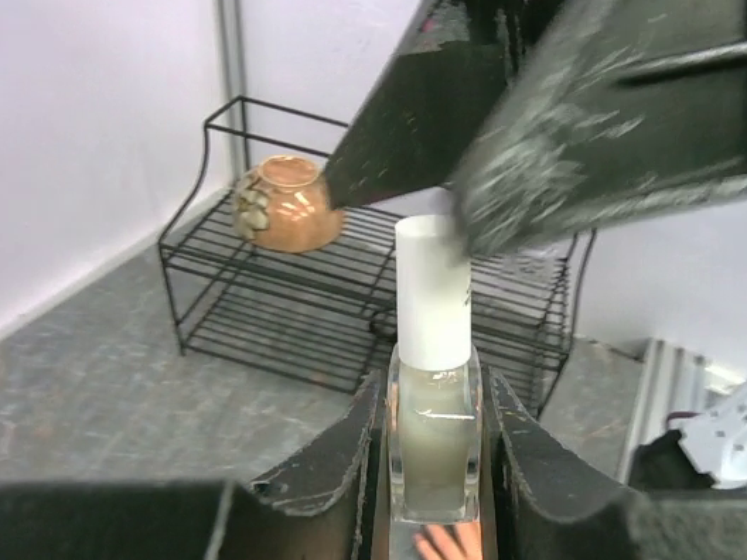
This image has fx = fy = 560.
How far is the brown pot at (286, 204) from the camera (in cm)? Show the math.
Real size ≈ 10.6 cm
Opposite edges: (259, 164), (305, 250)
Apparent size = √((305 − 259)² + (250 − 164)²) = 98 px
Distance = focal length × real size ÷ apparent size = 560 × 10.6 ÷ 98 = 60.6 cm
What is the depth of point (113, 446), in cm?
56.8
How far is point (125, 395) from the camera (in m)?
0.612
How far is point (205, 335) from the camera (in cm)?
69.0
